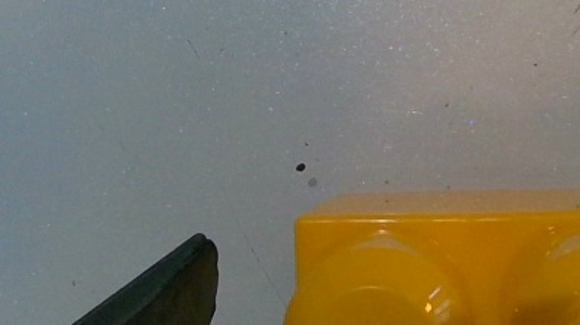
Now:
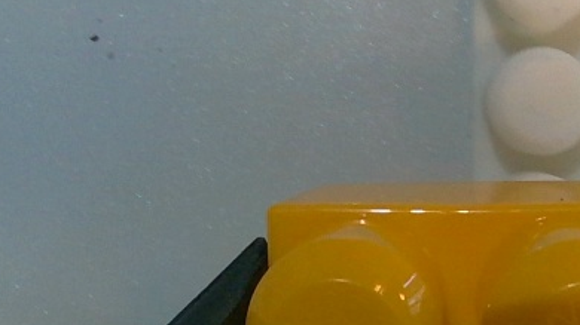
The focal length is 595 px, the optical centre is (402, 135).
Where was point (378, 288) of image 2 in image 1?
moved
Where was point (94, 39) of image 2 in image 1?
[291, 164]
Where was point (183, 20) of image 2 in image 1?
[405, 140]
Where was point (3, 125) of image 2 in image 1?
hidden
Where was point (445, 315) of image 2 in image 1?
moved
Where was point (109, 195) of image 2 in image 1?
out of view
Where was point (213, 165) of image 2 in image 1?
out of view
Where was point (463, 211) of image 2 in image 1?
moved
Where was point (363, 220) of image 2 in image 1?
moved
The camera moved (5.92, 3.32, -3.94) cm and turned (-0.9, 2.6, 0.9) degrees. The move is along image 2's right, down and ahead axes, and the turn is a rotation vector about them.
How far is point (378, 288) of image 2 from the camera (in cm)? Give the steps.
Same point in image 1: it moved, so can't triangulate
Depth by eye: about 7.2 cm
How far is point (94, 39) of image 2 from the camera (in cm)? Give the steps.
Same point in image 1: (291, 164)
Lens distortion: small
With the camera's turn undone = (291, 164) rotated by (0.9, -2.6, -0.9) degrees = (263, 157)
Shift in x = 263 - 94 = 169 px
Pixels from centre = 263 - 402 = -139 px
Depth = (focal length * move right - pixels from centre * move ahead) / shift = (595 * 5.92 - (-139) * (-3.94)) / 169 = (3522.4 - 547.66) / 169 = 2974.74 / 169 = 17.6 cm
